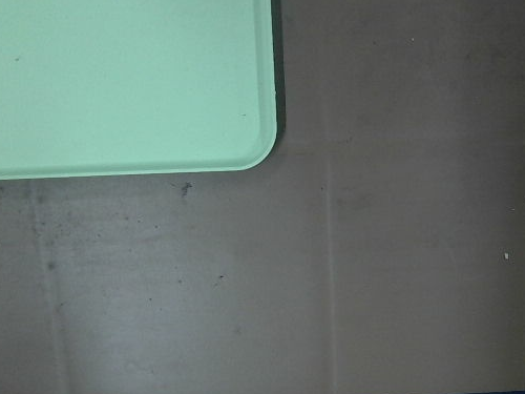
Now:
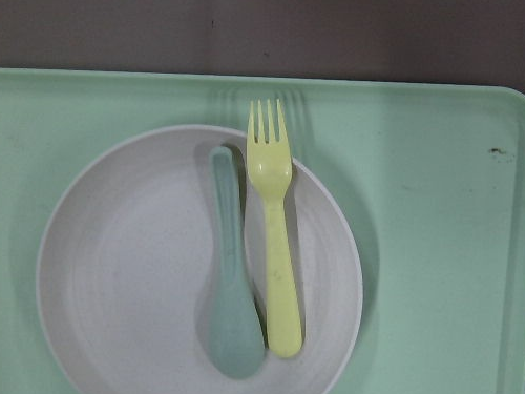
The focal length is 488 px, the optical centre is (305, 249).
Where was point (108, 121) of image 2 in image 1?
out of view
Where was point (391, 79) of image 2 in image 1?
out of view
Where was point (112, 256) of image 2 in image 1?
out of view
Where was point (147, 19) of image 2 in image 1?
out of view
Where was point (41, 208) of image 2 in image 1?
out of view
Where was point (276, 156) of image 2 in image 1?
out of view
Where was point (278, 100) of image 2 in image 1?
out of view
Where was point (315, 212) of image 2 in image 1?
out of view
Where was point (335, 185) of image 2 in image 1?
out of view
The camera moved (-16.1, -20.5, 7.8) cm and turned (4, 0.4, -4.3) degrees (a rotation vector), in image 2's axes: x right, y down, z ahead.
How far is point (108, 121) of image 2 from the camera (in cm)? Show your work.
Match in image 1: out of view, so can't triangulate
Depth by eye ≈ 30.6 cm
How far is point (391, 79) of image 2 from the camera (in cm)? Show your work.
Match in image 1: out of view, so can't triangulate
Depth by eye ≈ 30.5 cm
